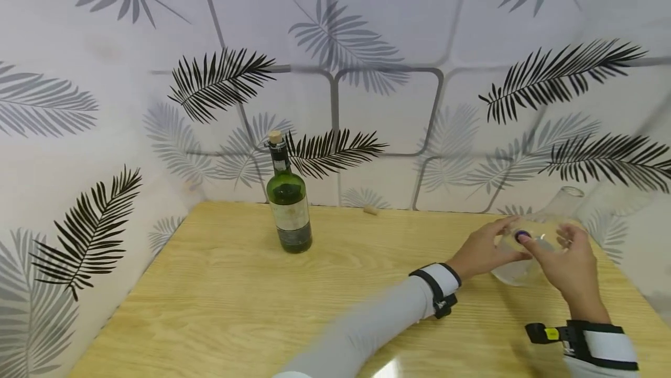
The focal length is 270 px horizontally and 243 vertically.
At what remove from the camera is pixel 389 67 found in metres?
0.47

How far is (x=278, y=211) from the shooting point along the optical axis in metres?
0.51

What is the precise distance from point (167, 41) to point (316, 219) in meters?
0.50

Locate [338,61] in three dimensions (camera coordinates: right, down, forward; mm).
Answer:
(7, -244, 466)

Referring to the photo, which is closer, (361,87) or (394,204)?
(361,87)

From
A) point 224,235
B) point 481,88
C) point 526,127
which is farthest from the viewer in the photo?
point 224,235

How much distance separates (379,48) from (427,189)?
362 mm

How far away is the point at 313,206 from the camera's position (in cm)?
73.9

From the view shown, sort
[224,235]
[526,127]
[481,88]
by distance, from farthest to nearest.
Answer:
[224,235]
[526,127]
[481,88]

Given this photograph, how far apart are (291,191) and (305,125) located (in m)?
0.16

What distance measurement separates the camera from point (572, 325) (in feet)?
1.20

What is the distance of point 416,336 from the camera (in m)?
0.47

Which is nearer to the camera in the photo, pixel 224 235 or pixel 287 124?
pixel 287 124

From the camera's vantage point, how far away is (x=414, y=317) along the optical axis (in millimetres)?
407

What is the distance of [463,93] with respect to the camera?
0.48 metres

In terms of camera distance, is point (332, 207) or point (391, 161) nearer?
point (391, 161)

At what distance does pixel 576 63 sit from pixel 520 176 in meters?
0.26

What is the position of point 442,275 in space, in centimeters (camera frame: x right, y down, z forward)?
(17.1, 14.9, 42.8)

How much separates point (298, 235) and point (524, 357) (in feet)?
1.49

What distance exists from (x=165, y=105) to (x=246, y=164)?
0.21m

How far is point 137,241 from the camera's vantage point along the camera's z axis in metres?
0.56

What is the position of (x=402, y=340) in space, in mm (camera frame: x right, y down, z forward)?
(117, 288, 468)

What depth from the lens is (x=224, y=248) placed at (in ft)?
2.09
